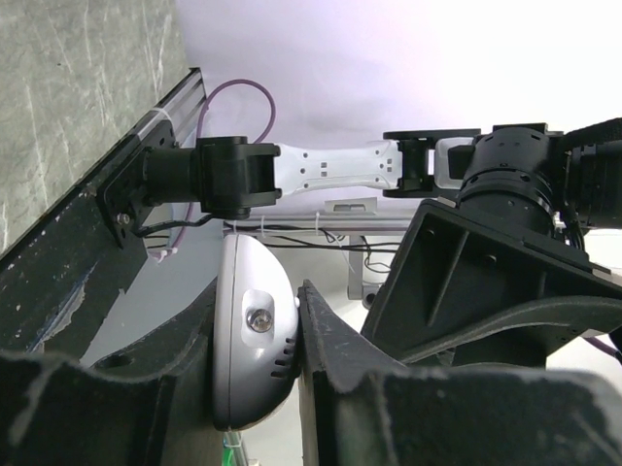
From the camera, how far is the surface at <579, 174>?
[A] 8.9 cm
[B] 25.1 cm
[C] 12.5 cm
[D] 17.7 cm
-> B
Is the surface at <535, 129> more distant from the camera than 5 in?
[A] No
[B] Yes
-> B
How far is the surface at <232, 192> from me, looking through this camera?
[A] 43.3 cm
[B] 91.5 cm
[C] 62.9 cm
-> A
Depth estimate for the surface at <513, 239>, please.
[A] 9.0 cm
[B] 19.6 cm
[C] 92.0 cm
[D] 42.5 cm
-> B
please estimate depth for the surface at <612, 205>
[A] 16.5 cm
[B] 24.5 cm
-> B
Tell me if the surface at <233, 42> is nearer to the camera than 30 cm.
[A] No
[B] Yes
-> A
